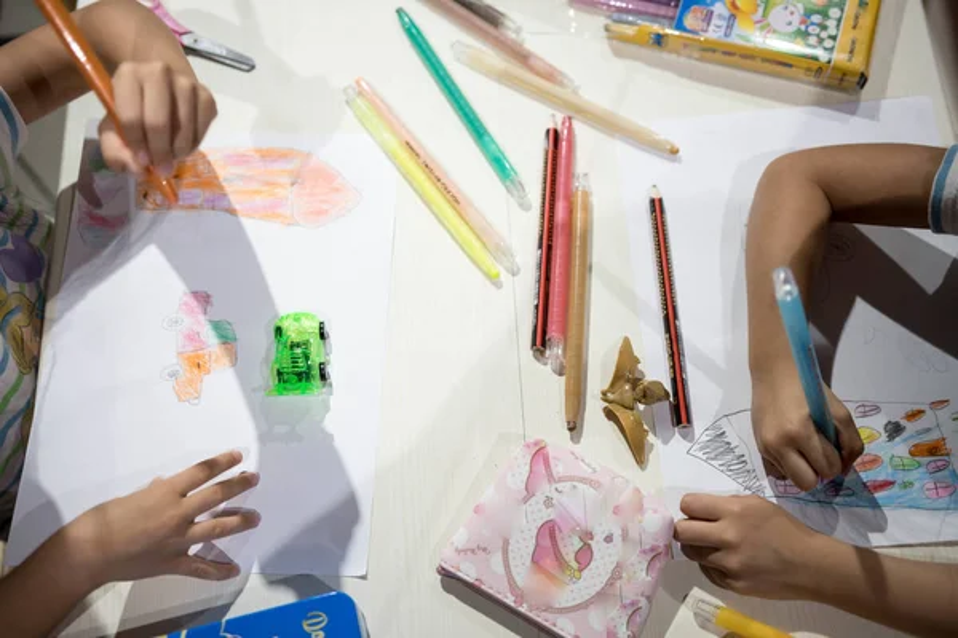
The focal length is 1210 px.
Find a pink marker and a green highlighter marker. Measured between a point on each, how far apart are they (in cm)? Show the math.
Pink marker: at (559, 249), depth ~ 75.7 cm
Green highlighter marker: at (465, 112), depth ~ 80.3 cm
Offset in the image plane ~ 11.1 cm
Depth offset = 80.3 - 75.7 = 4.6 cm
Total distance = sqrt(offset in the image plane**2 + depth offset**2) = sqrt(11.1**2 + 4.6**2) = 12.0 cm
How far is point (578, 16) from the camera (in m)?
0.843
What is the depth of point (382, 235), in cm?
76.8
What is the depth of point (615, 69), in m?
0.827
